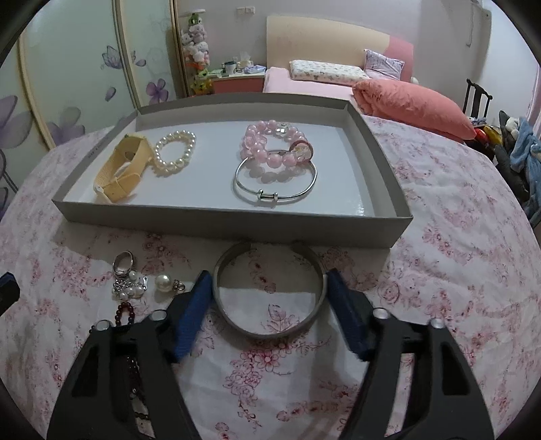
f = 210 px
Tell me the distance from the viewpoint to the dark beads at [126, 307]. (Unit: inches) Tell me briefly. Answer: 4.2 in.
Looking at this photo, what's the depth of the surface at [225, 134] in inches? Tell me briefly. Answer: About 9.1 in from the camera.
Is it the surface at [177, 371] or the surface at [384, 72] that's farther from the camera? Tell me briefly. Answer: I'd go with the surface at [384, 72].
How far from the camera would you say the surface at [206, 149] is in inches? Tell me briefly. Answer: Looks like 8.4 in.
